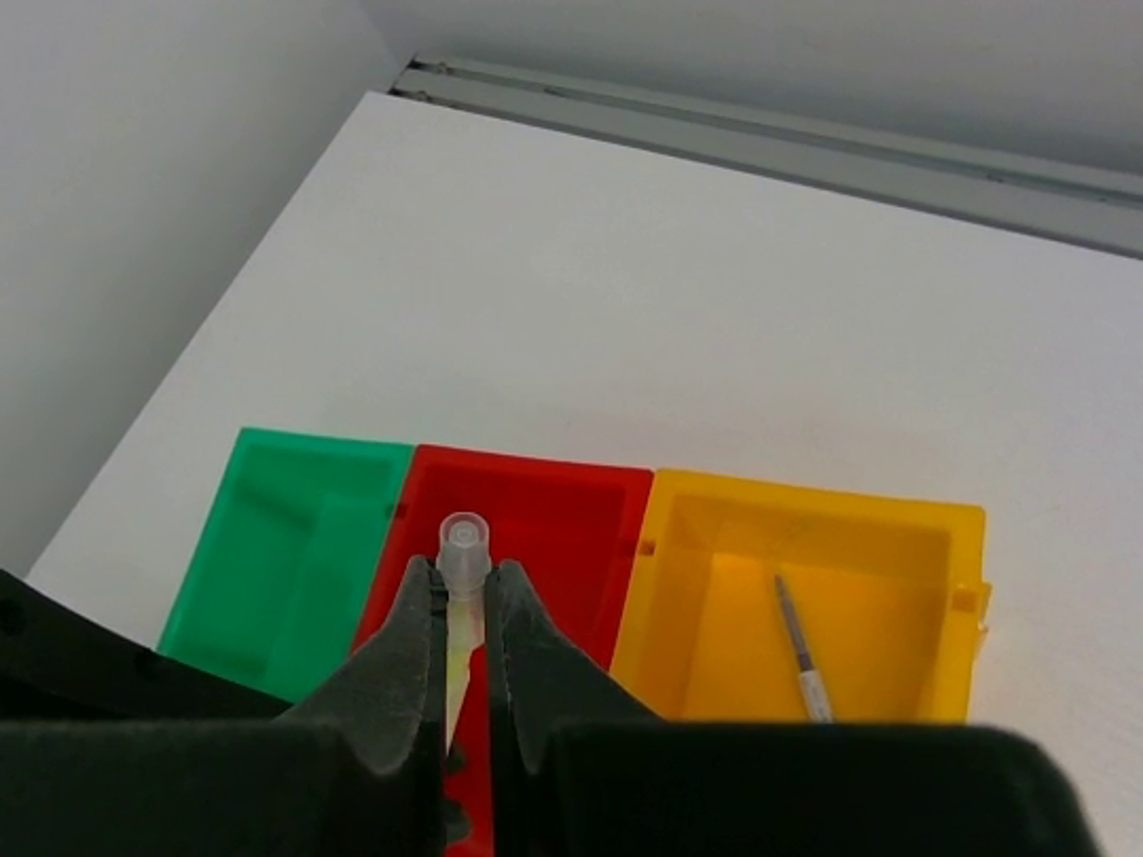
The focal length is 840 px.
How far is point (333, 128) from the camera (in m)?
0.794
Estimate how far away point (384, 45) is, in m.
0.785
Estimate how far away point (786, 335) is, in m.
0.426
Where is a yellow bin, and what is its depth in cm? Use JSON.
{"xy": [881, 576], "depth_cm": 35.1}
